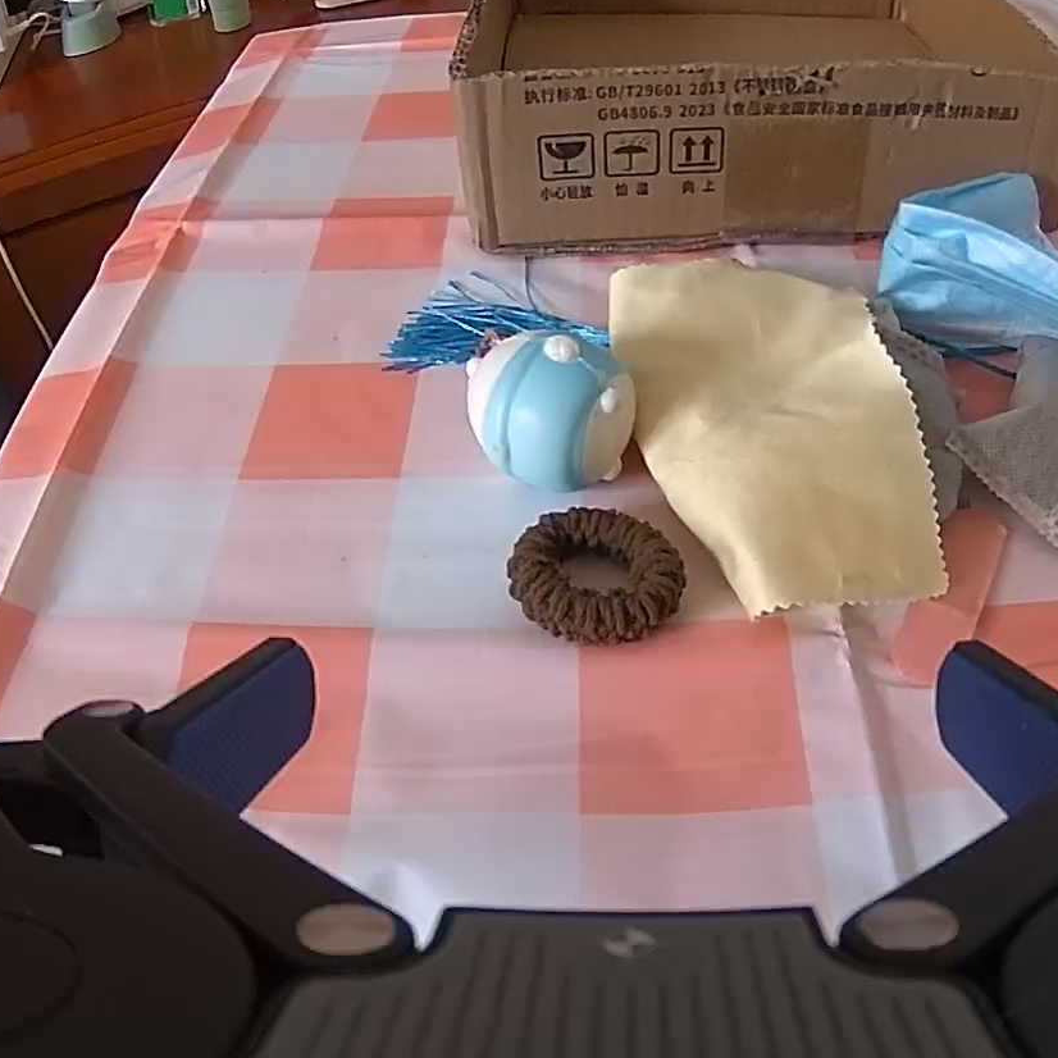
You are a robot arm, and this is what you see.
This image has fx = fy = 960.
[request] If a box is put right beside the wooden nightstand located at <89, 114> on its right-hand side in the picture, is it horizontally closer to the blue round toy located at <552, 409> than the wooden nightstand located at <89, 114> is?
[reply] yes
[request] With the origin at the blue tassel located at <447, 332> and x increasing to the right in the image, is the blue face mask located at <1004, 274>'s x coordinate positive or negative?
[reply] positive
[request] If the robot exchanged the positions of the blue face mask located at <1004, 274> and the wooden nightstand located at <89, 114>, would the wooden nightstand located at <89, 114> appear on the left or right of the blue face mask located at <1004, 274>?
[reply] right
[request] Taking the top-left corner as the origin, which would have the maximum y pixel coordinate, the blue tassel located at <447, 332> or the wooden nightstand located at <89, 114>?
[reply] the blue tassel
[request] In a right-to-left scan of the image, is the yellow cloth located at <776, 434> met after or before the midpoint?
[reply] before
